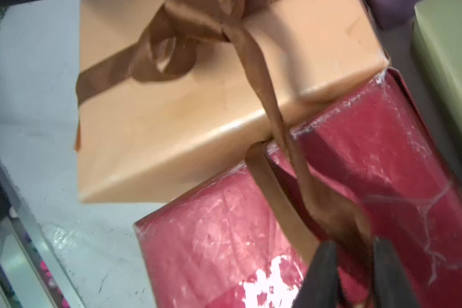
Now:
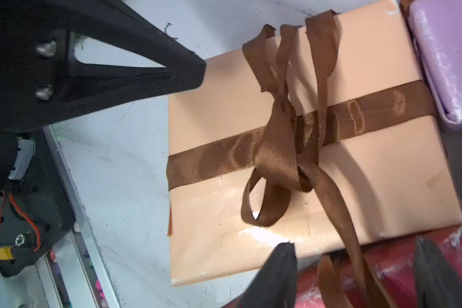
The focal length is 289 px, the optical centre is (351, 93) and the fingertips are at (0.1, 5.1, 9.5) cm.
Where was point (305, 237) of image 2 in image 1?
[221, 112]
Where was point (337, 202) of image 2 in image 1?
[255, 57]
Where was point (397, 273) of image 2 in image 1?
[325, 122]
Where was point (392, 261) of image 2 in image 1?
[319, 115]
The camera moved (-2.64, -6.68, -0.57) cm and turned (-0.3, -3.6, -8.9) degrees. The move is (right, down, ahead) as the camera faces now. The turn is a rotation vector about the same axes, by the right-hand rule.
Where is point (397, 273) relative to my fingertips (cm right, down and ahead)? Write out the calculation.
Same point in image 1: (325, 122)
Lens distortion: small
With the camera's turn undone = (325, 122) rotated by (0.3, 3.6, 8.9) degrees = (339, 117)
Shift in y = 117 - 273 = -156 px
Pixels from centre = 117 - 93 = 24 px
Depth = (focal length × move down - pixels from centre × move ahead) / shift = (289 × (-6.68) - 24 × (-0.57)) / (-156) = (-1930.52 - (-13.68)) / (-156) = -1916.84 / (-156) = 12.3 cm
Right of the camera ≈ 2.0 cm
Down from the camera ≈ 7.2 cm
From the fingertips = (right, down, depth) - fingertips = (2.0, 7.2, 12.3) - (0.1, 5.1, 9.5) = (1.9, 2.1, 2.8) cm
If I closed now, would that point be between the fingertips? no
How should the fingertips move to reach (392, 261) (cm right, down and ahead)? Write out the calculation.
Same point in image 1: (319, 115)
Lens distortion: small
With the camera's turn undone = (319, 115) rotated by (0.3, 3.6, 8.9) degrees = (334, 110)
Shift in y = 110 - 261 = -151 px
Pixels from centre = 110 - 93 = 17 px
Depth = (focal length × move down - pixels from centre × move ahead) / shift = (289 × (-6.68) - 17 × (-0.57)) / (-151) = (-1930.52 - (-9.69)) / (-151) = -1920.83 / (-151) = 12.7 cm
Right of the camera ≈ 1.8 cm
Down from the camera ≈ 6.9 cm
From the fingertips = (right, down, depth) - fingertips = (1.8, 6.9, 12.7) - (0.1, 5.1, 9.5) = (1.7, 1.8, 3.2) cm
If I closed now, would that point be between the fingertips? no
